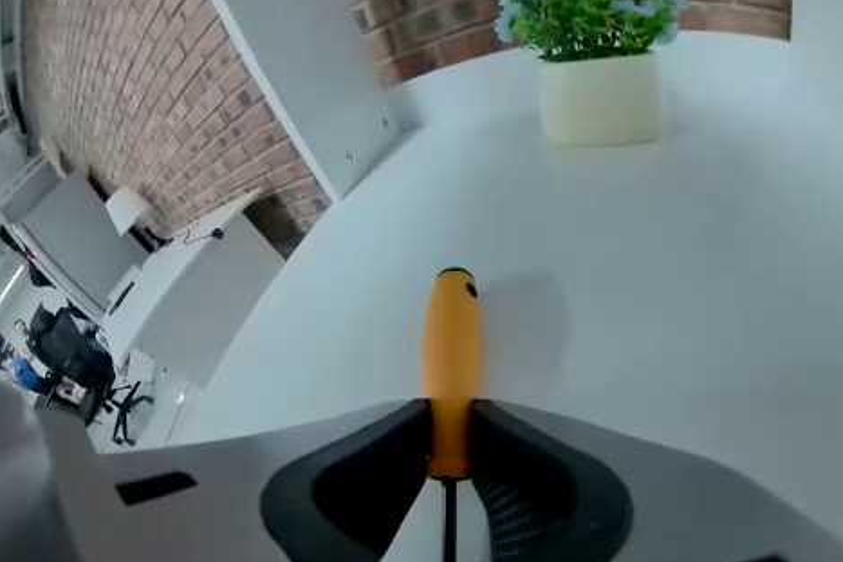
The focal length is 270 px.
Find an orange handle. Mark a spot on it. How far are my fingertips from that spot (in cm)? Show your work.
Where the fingertips would meet: pixel (437, 396), depth ≈ 10.7 cm
Orange handle: pixel (450, 358), depth ≈ 11.4 cm
Ahead = object depth − fingertip depth = 11.4 − 10.7 = 0.7 cm
Right of the fingertips ≈ 0.5 cm
Down from the fingertips ≈ -1.4 cm
Total distance = √(ahead² + right² + down²) = √(0.7² + 0.5² + (-1.4)²) = 1.6 cm
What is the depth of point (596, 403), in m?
0.10
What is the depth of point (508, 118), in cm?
33.6
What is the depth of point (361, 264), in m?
0.21
